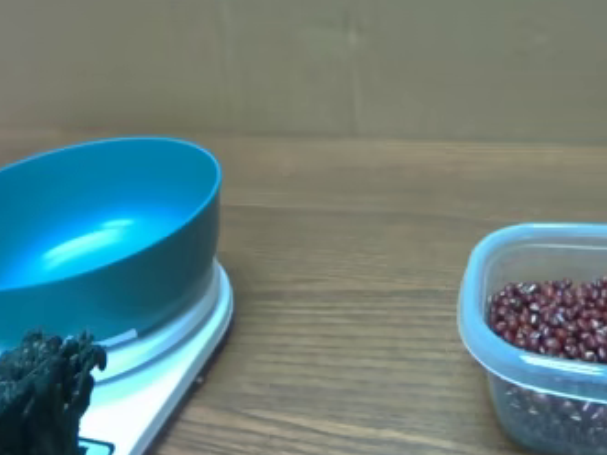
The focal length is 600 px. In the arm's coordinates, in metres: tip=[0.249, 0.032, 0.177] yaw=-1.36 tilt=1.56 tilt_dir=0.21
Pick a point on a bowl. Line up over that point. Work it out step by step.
Bowl: at (63, 248)
Spot straight below the gripper: below the image
Gap right in the image ≈ -0.221 m
Gap up in the image ≈ 0.260 m
Image right, in the arm's axes = (cos(yaw), sin(yaw)) = (cos(-1.36), sin(-1.36)) = (0.209, -0.978)
Image up, in the arm's axes = (-sin(yaw), cos(yaw)) = (0.978, 0.209)
Move = gap right × image right + gap up × image up = -0.221 × (0.209, -0.978) + 0.260 × (0.978, 0.209) = (0.208, 0.270) m
New position = tip + move = (0.249, 0.032) + (0.208, 0.270) = (0.457, 0.302) m
Length of the move = √(0.208² + 0.270²) = 0.341 m
Lined up before the move (within 0.02 m)? 0.341 ≥ 0.02, so no
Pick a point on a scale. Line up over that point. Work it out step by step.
Scale: at (156, 360)
Spot straight below the gripper: below the image
Gap right in the image ≈ -0.132 m
Gap up in the image ≈ 0.175 m
Image right, in the arm's axes = (cos(yaw), sin(yaw)) = (cos(-1.36), sin(-1.36)) = (0.209, -0.978)
Image up, in the arm's axes = (-sin(yaw), cos(yaw)) = (0.978, 0.209)
Move = gap right × image right + gap up × image up = -0.132 × (0.209, -0.978) + 0.175 × (0.978, 0.209) = (0.144, 0.166) m
New position = tip + move = (0.249, 0.032) + (0.144, 0.166) = (0.393, 0.198) m
Length of the move = √(0.144² + 0.166²) = 0.220 m
Lined up before the move (within 0.02 m)? 0.220 ≥ 0.02, so no
